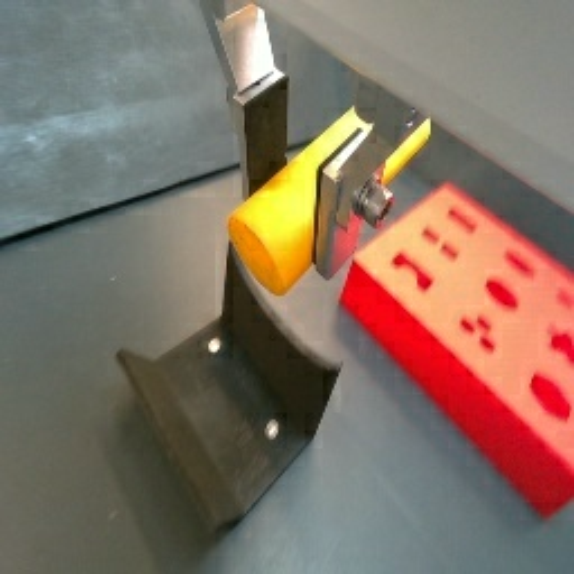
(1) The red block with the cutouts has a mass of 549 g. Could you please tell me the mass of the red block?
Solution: The red block has a mass of 549 g.
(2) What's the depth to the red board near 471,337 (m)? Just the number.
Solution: 0.320
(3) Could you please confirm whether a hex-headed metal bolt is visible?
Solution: Yes, it is.
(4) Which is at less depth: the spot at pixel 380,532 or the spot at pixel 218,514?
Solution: spot at pixel 218,514
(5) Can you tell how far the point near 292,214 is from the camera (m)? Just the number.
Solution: 0.132
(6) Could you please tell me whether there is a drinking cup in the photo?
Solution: No, there isn't.
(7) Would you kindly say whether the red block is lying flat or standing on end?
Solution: Lying flat
